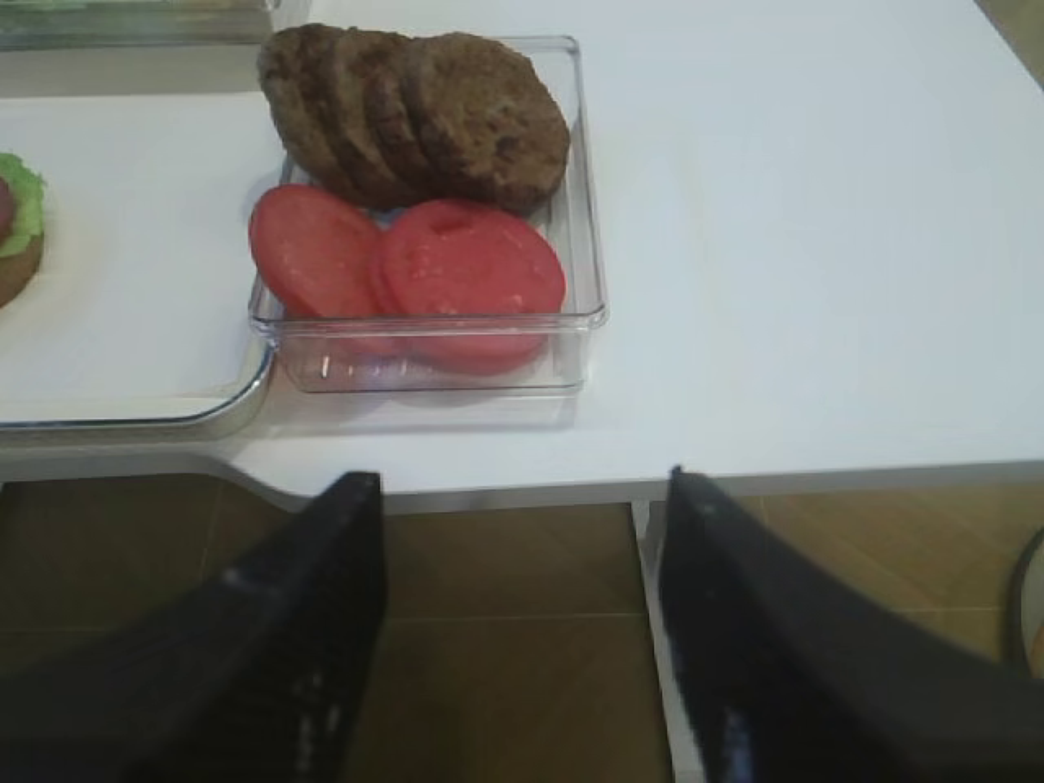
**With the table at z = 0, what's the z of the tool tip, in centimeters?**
about 15.7 centimeters

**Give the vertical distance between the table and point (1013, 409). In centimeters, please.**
about 0.0 centimeters

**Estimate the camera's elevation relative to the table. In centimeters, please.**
about 26.9 centimeters

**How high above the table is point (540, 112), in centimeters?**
about 3.5 centimeters

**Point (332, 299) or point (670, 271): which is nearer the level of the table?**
point (670, 271)

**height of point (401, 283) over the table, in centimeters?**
about 3.9 centimeters

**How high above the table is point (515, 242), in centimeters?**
about 2.3 centimeters

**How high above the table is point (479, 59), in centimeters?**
about 6.0 centimeters

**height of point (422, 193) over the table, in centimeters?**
about 3.2 centimeters

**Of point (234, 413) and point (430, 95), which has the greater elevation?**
point (430, 95)

